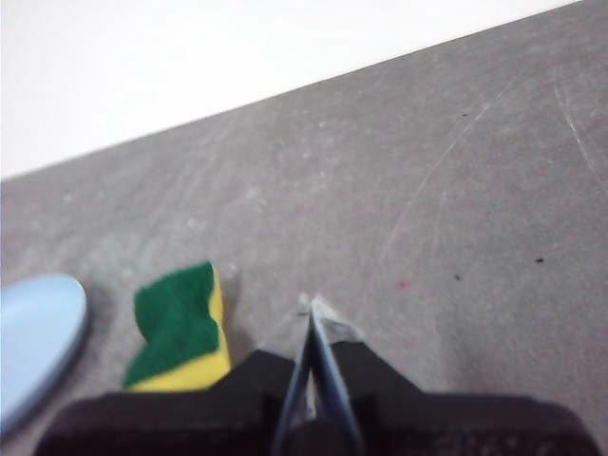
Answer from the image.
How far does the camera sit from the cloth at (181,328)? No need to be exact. Approximately 0.30 m.
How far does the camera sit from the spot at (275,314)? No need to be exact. Approximately 0.32 m.
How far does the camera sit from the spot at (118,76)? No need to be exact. Approximately 0.77 m.
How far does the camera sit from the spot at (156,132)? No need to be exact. Approximately 0.82 m.
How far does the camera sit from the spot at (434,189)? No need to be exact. Approximately 0.38 m.
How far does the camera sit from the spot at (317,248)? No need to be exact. Approximately 0.37 m.
